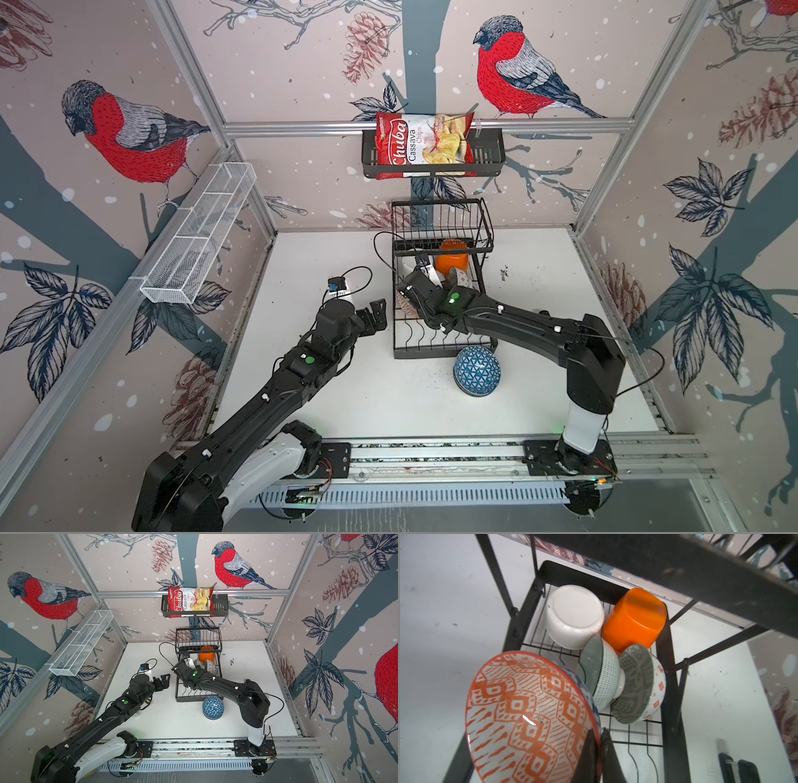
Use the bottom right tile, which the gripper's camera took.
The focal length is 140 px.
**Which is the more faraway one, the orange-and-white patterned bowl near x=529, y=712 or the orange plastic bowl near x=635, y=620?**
the orange plastic bowl

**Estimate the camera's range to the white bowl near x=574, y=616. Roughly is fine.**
23 centimetres

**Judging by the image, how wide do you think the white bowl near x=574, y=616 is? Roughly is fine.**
10 centimetres

